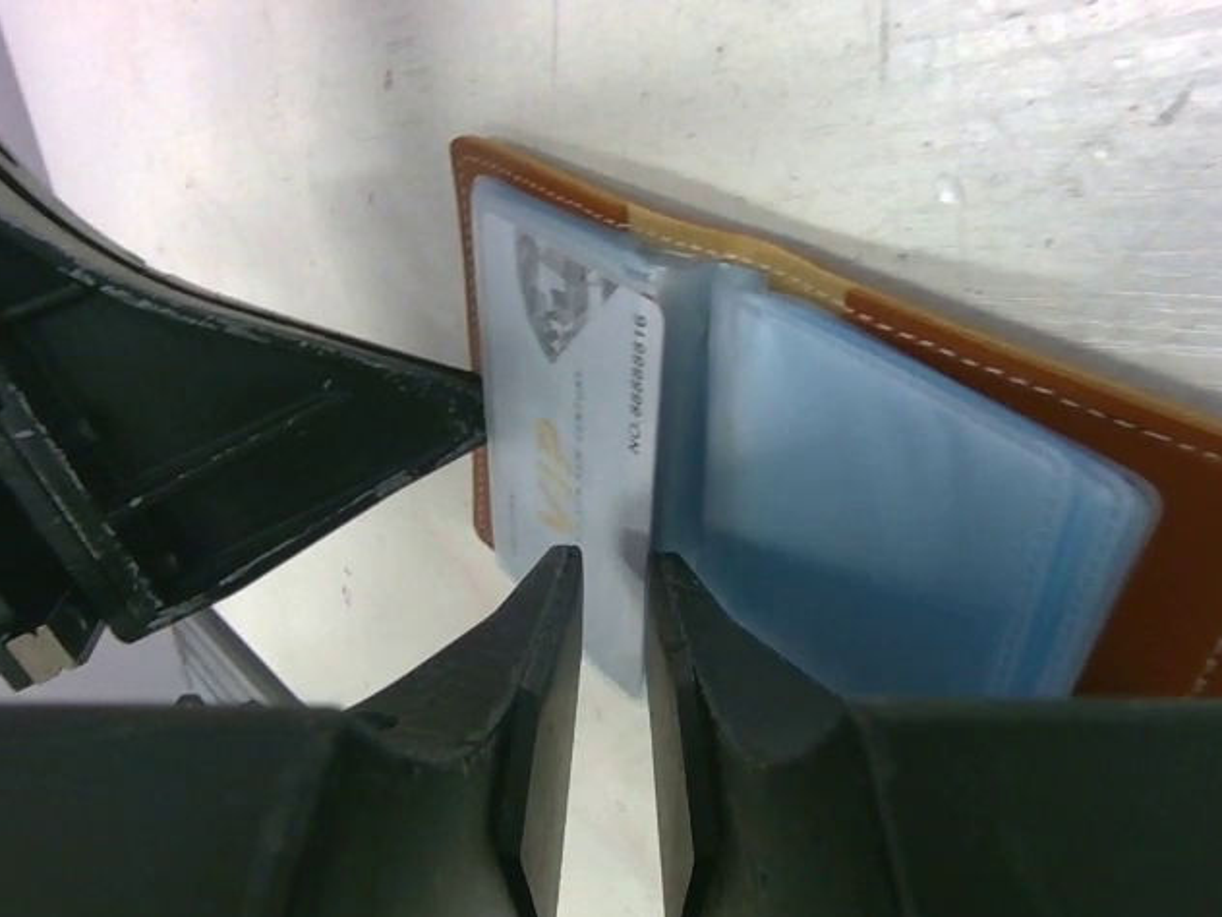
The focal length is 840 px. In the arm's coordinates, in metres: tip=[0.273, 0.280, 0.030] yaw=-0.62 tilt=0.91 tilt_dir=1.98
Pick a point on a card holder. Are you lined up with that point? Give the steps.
Card holder: at (973, 523)
Going straight down, the gripper lands at: (640, 551)
Gap right in the image ≈ 0.057 m
Gap up in the image ≈ 0.028 m
Image right, in the arm's axes = (cos(yaw), sin(yaw)) = (cos(-0.62), sin(-0.62)) = (0.814, -0.581)
Image up, in the arm's axes = (-sin(yaw), cos(yaw)) = (0.581, 0.814)
Move = gap right × image right + gap up × image up = 0.057 × (0.814, -0.581) + 0.028 × (0.581, 0.814) = (0.063, -0.010) m
Goal = tip + move = (0.273, 0.280) + (0.063, -0.010) = (0.336, 0.270) m
Length of the move = √(0.063² + (-0.010)²) = 0.064 m
Lined up (within 0.02 m)? 0.064 ≥ 0.02, so no
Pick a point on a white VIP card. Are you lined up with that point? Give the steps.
White VIP card: at (569, 314)
Going straight down, the gripper lands at: (640, 551)
Gap right in the image ≈ -0.019 m
Gap up in the image ≈ 0.040 m
Image right, in the arm's axes = (cos(yaw), sin(yaw)) = (cos(-0.62), sin(-0.62)) = (0.814, -0.581)
Image up, in the arm's axes = (-sin(yaw), cos(yaw)) = (0.581, 0.814)
Move = gap right × image right + gap up × image up = -0.019 × (0.814, -0.581) + 0.040 × (0.581, 0.814) = (0.008, 0.044) m
Goal = tip + move = (0.273, 0.280) + (0.008, 0.044) = (0.281, 0.324) m
Length of the move = √(0.008² + 0.044²) = 0.045 m
Lined up (within 0.02 m)? 0.045 ≥ 0.02, so no
